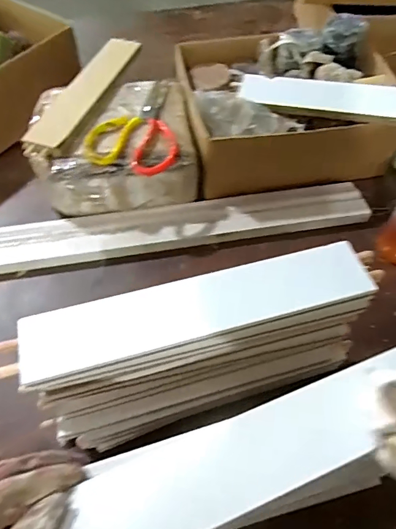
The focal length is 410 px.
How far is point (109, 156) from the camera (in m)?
0.584
